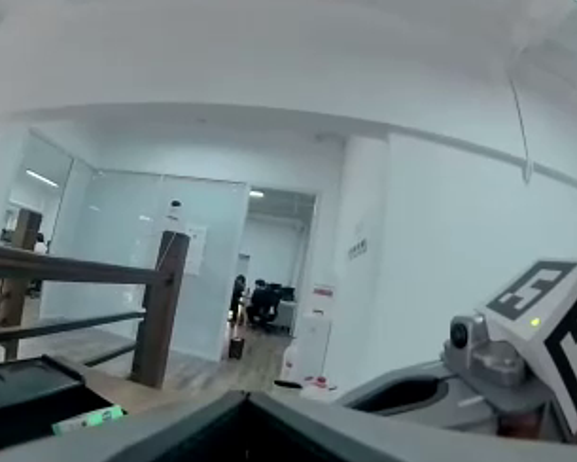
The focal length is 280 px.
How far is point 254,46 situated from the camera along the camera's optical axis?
1.79 metres

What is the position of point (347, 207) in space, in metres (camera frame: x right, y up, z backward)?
(0.597, 0.241, -2.913)

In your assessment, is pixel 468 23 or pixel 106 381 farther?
pixel 468 23

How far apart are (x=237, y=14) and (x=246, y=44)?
35.9 cm

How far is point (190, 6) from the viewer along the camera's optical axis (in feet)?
6.21

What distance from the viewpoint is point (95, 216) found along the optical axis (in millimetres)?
3397

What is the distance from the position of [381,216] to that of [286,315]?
281.0 cm

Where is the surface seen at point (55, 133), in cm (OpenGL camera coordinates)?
(-284.4, 128.3, -276.3)

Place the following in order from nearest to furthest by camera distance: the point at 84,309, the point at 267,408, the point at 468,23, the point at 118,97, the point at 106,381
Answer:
the point at 267,408, the point at 106,381, the point at 118,97, the point at 468,23, the point at 84,309

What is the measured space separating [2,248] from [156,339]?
3.869ft

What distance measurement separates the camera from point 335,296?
2.76 m

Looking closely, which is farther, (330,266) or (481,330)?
(330,266)

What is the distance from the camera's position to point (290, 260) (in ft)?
13.55

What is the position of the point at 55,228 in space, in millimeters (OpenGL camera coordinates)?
(-3099, 76, -3065)

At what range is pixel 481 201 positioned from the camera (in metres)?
1.66

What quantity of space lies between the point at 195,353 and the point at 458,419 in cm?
361.3

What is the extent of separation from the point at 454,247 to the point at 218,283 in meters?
2.59

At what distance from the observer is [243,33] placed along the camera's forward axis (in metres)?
1.82

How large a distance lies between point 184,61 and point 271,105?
0.75m

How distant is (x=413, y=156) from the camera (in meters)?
1.72

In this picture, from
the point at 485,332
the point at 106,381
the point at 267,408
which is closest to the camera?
the point at 267,408

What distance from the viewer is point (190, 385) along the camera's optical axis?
237.5 centimetres

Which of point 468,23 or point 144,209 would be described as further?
point 144,209
